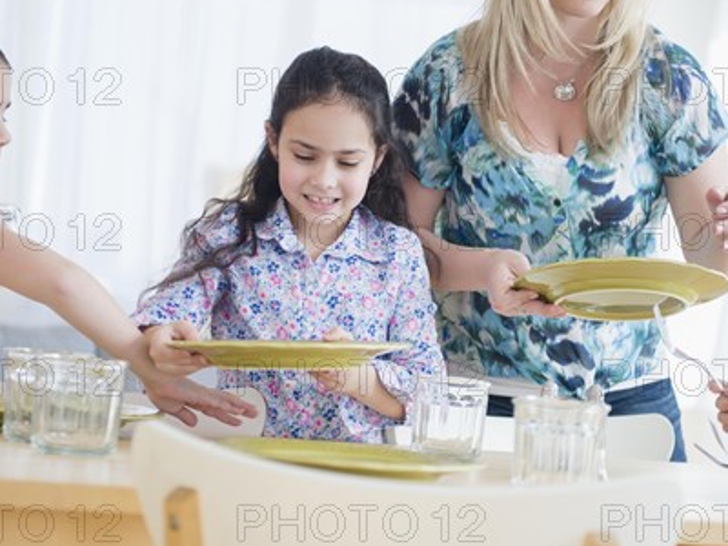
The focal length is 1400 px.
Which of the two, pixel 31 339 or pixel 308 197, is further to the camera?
pixel 31 339

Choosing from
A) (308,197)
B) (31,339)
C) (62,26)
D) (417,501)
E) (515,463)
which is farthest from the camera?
(62,26)

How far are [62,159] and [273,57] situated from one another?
115 cm

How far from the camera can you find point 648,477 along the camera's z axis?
1.12m

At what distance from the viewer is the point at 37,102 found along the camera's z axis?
665cm

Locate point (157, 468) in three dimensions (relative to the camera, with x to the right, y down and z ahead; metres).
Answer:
(-0.16, 0.16, 1.12)

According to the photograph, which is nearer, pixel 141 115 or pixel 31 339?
pixel 31 339

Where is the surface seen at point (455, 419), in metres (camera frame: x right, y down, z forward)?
(0.11, 0.17, 1.64)

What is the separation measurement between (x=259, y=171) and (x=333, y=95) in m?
0.18

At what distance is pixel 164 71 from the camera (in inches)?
267

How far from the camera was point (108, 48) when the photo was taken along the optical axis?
6.73 m

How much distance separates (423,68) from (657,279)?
2.19ft

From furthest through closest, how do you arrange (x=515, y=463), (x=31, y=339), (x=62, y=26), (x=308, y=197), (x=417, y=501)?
1. (x=62, y=26)
2. (x=31, y=339)
3. (x=308, y=197)
4. (x=515, y=463)
5. (x=417, y=501)

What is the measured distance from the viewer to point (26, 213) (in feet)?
21.5

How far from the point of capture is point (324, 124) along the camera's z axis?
6.55ft

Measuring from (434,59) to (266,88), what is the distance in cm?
472

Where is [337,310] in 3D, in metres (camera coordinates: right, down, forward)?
(-0.04, 0.05, 2.03)

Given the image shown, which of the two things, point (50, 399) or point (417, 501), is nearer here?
point (417, 501)

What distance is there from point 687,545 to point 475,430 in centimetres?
33

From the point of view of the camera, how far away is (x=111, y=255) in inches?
264

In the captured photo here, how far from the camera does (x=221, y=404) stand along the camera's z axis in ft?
5.75

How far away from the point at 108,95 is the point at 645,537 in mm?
5850

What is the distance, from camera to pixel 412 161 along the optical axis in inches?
85.8
